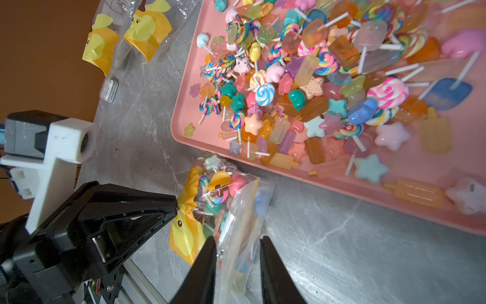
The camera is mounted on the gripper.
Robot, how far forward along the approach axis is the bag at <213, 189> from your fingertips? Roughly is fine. The bag at <213, 189> is 9 cm ahead.
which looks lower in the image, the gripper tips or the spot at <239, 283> In the image, the spot at <239, 283> appears lower than the gripper tips.
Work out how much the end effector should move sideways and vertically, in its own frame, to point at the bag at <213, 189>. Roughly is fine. Go 3 cm to the left and 4 cm down.
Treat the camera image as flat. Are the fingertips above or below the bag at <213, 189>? The fingertips appear below the bag at <213, 189> in the camera image.
